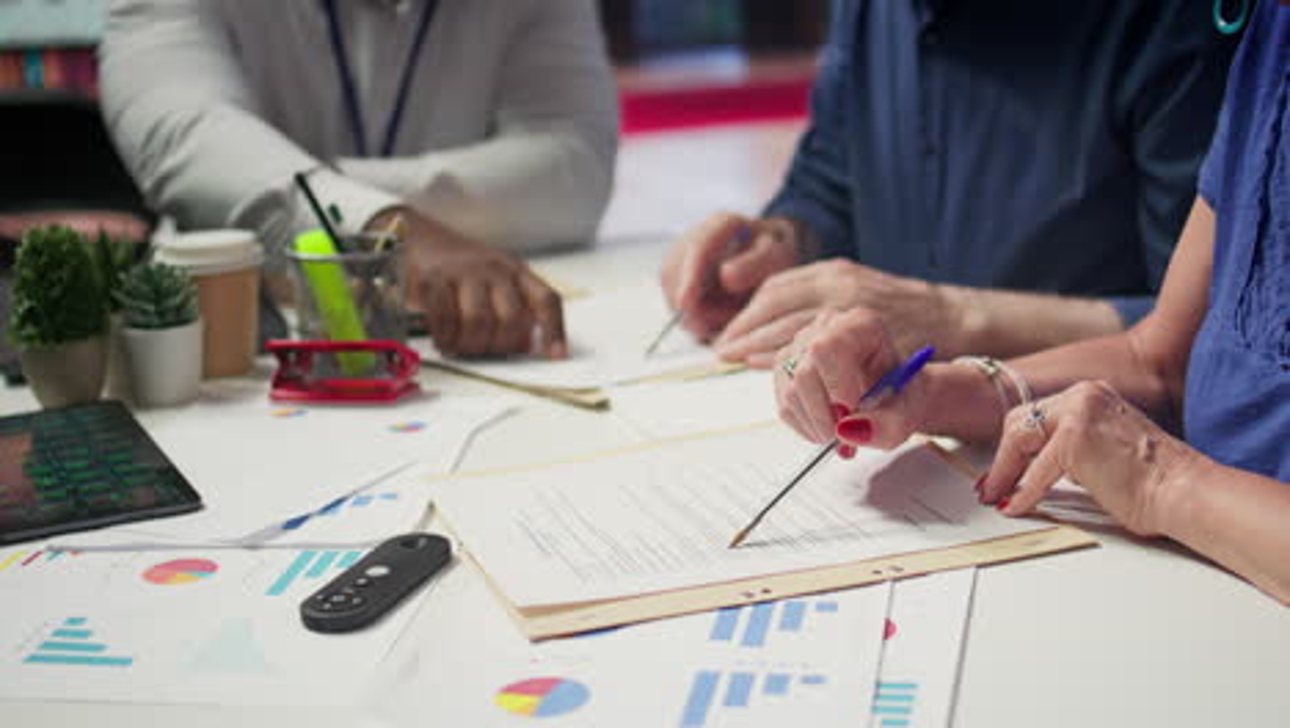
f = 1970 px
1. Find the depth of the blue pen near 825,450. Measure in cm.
approximately 100.9 centimeters
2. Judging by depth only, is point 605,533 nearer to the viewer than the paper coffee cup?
yes
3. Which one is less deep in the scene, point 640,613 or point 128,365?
point 640,613
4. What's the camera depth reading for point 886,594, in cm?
approximately 89.9 centimeters
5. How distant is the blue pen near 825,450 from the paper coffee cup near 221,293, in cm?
approximately 44.7 centimeters
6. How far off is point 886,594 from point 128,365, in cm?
approximately 52.8 centimeters
